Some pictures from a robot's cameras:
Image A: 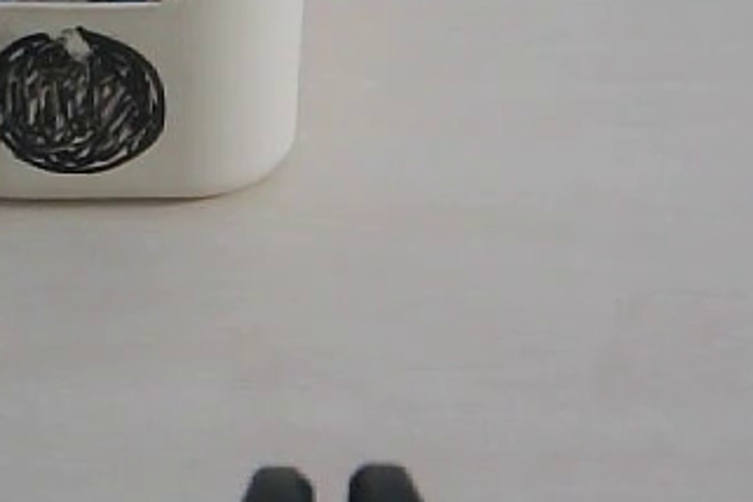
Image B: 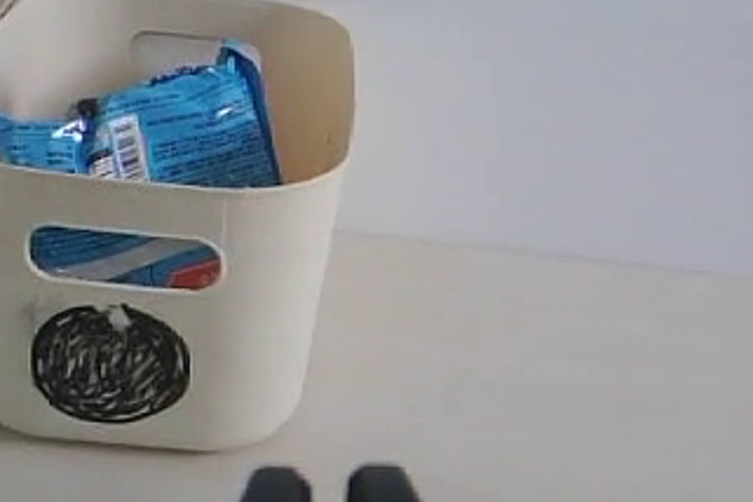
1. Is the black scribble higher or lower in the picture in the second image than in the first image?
lower
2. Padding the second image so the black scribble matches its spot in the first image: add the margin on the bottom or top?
bottom
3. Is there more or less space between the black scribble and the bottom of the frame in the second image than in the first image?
less
